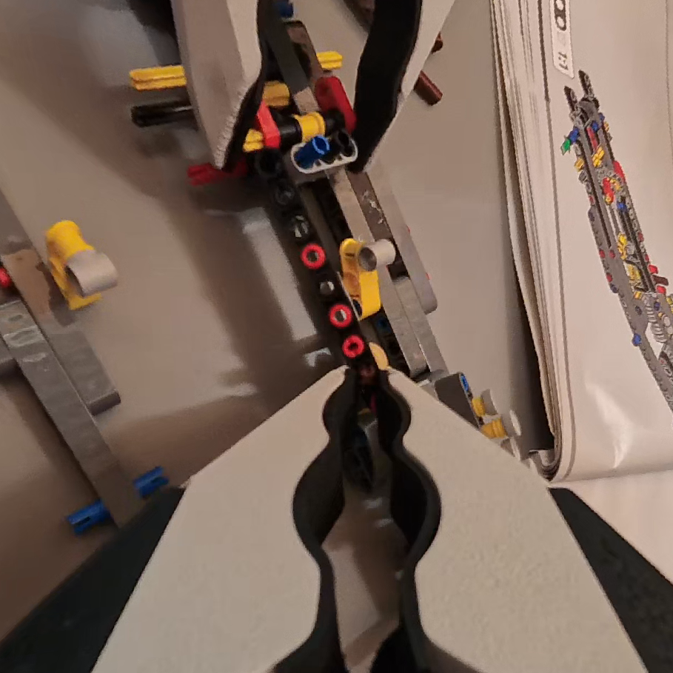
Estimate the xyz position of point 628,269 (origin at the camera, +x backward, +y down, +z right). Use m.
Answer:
(-0.262, -0.027, 0.128)

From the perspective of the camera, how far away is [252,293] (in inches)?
7.01

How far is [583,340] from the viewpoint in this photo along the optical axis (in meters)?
0.232

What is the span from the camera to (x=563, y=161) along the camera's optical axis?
9.94 inches

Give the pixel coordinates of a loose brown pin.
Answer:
(429, 86)

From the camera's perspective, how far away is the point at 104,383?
0.146m

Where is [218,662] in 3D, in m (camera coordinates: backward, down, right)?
(-0.064, 0.038, -0.014)

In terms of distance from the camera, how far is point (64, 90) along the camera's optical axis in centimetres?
16.5

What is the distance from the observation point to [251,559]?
0.260 ft

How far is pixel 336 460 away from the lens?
4.22 inches

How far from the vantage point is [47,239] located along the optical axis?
0.448ft
